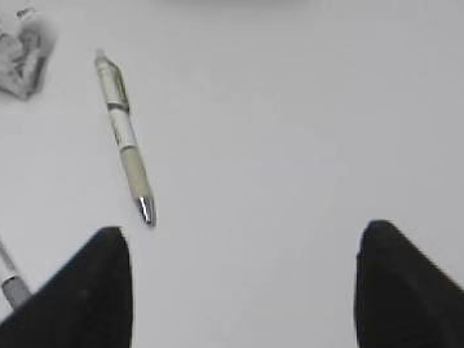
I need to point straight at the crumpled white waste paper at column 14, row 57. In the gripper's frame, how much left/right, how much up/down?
14.8 cm to the left, 5.0 cm down
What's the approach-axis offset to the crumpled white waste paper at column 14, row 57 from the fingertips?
31.0 cm
